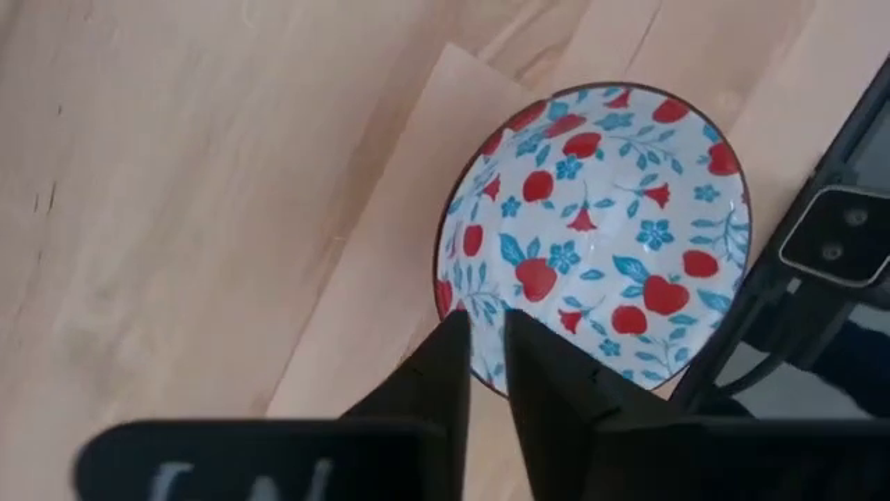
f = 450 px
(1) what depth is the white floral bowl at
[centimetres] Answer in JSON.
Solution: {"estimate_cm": 20.1}
